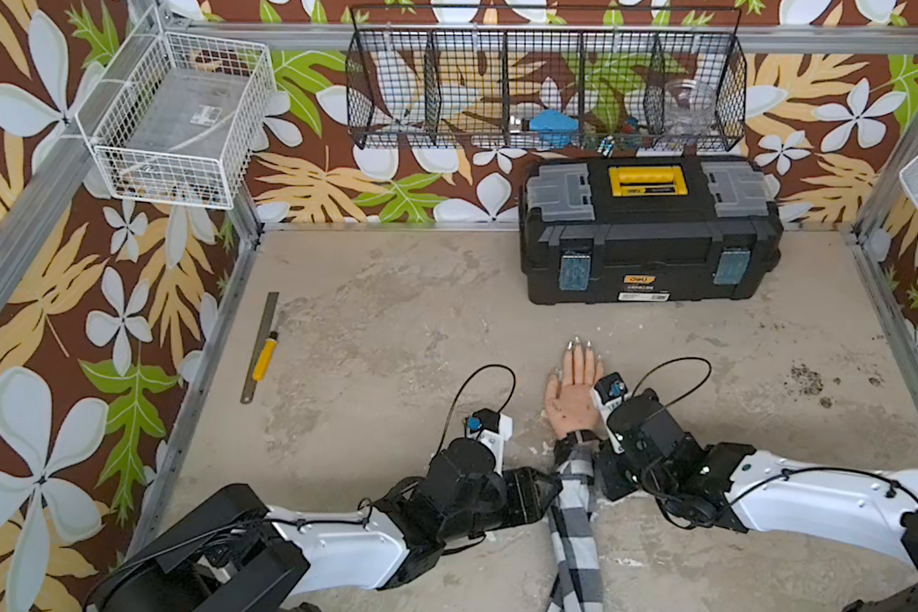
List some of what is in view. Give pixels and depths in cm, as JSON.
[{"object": "black wire basket", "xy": [508, 77], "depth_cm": 99.3}, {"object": "blue object in basket", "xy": [548, 124], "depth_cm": 96.1}, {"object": "white wire basket", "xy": [167, 118], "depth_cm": 86.9}, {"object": "black toolbox yellow handle", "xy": [592, 228], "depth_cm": 98.5}]
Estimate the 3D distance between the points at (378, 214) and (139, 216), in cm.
44.0
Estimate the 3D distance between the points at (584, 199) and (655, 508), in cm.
47.3
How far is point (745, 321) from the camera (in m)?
1.100
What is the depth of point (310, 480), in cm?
91.0
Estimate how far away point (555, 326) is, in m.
1.089
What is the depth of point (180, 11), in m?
0.936
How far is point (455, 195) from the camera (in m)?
1.222
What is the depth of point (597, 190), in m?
1.031
